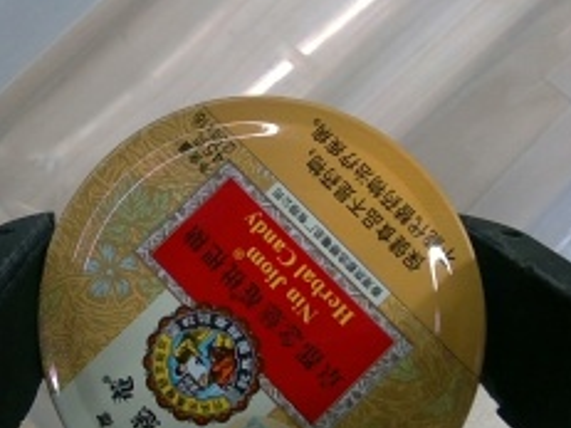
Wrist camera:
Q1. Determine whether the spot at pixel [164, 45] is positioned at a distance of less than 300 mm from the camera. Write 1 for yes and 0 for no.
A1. 1

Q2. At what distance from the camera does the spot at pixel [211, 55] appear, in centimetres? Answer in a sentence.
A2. The spot at pixel [211, 55] has a depth from the camera of 25.0 cm.

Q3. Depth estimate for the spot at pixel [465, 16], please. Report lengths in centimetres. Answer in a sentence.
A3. The camera sees the spot at pixel [465, 16] at a depth of 25.9 cm.

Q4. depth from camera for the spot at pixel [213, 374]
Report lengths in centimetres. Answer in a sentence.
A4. The camera is separated from the spot at pixel [213, 374] by 7.8 cm.

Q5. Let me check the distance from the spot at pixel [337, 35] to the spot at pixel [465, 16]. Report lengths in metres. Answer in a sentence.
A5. The distance separating the spot at pixel [337, 35] and the spot at pixel [465, 16] is roughly 0.059 m.

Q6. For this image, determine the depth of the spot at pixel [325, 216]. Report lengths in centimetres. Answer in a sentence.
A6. The range from the camera to the spot at pixel [325, 216] is 8.2 cm.

